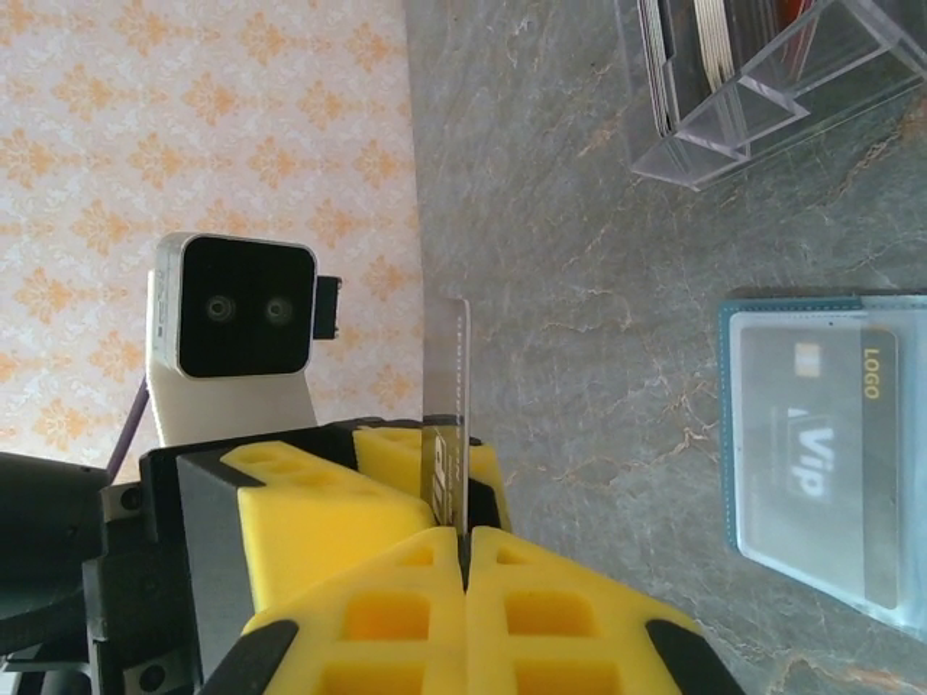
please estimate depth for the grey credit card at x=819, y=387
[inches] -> It's roughly 7.2 inches from the lens.
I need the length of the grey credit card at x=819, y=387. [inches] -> I'd put the grey credit card at x=819, y=387 at 3.4 inches.
